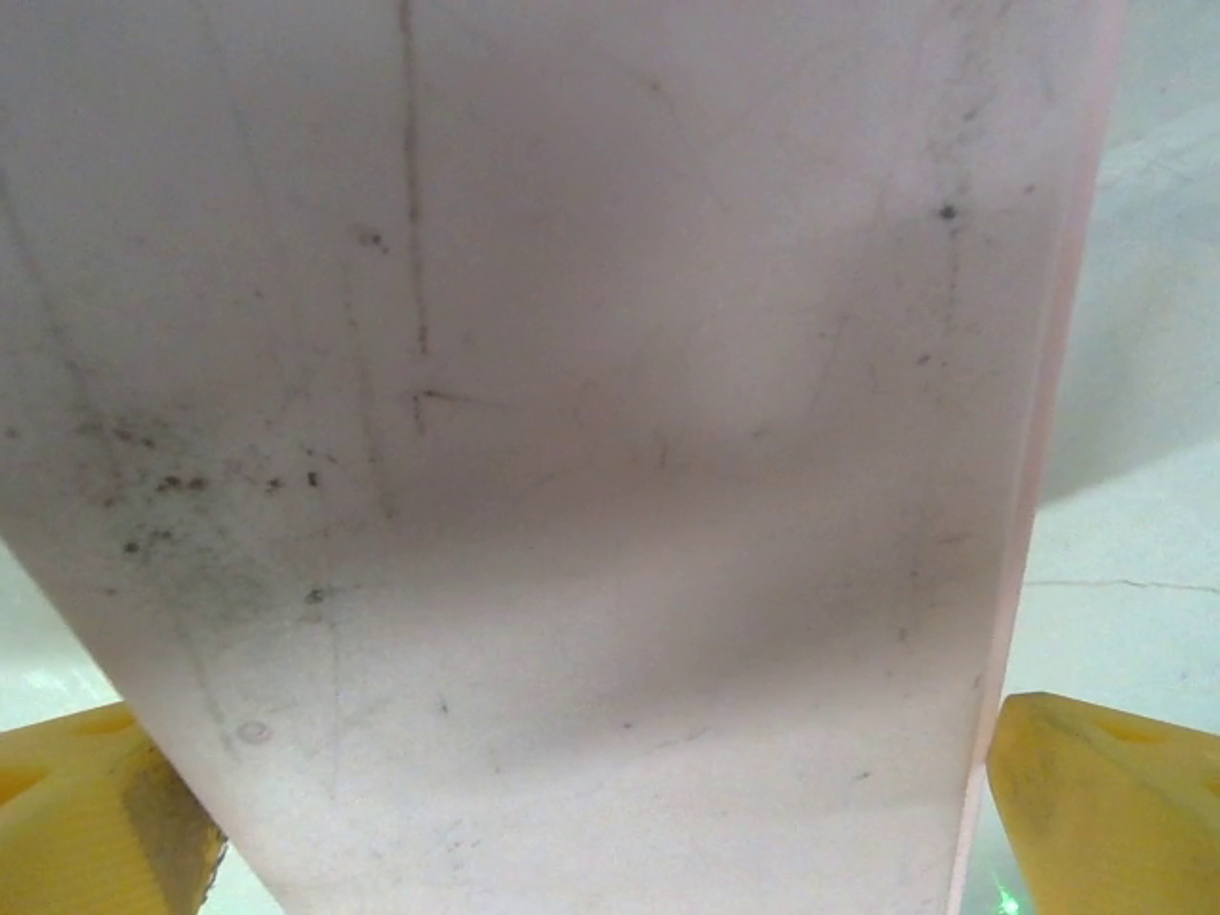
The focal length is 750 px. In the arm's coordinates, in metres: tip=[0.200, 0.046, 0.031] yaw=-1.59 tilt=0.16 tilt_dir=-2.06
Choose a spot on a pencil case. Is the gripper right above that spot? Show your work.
Pencil case: pixel (572, 439)
Where the gripper would land: (616, 726)
Offset right in the image: about -0.006 m
Offset up in the image: about 0.050 m
Image right, in the arm's axes = (cos(yaw), sin(yaw)) = (cos(-1.59), sin(-1.59)) = (-0.019, -1.000)
Image up, in the arm's axes = (-sin(yaw), cos(yaw)) = (1.000, -0.019)
Move = offset right * image right + offset up * image up = -0.006 * (-0.019, -1.000) + 0.050 * (1.000, -0.019) = (0.050, 0.005) m
New position = tip + move = (0.200, 0.046) + (0.050, 0.005) = (0.250, 0.051) m
Length of the move = sqrt(0.050^2 + 0.005^2) = 0.050 m
Lined up (within 0.02 m)? 0.050 >= 0.02, so no
